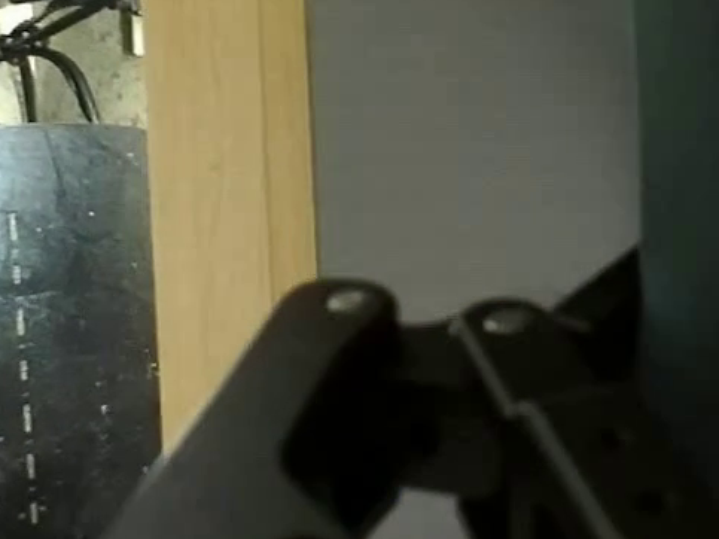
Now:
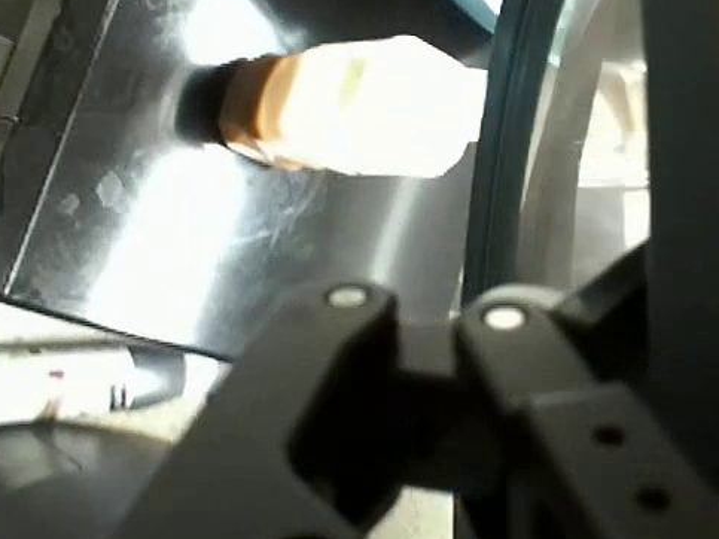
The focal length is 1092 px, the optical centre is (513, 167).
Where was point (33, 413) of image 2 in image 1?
out of view
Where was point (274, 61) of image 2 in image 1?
out of view
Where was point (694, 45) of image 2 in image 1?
moved
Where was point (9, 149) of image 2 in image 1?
out of view
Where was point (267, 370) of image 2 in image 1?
on the gripper
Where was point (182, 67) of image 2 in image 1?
out of view
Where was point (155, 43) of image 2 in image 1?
out of view
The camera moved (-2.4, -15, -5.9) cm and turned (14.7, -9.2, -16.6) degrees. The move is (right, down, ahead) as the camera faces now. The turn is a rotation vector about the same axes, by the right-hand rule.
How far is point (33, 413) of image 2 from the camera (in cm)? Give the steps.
In image 1: out of view, so can't triangulate
Depth by eye ≈ 79.9 cm
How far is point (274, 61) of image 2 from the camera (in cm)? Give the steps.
In image 1: out of view, so can't triangulate
Depth by eye ≈ 61.5 cm
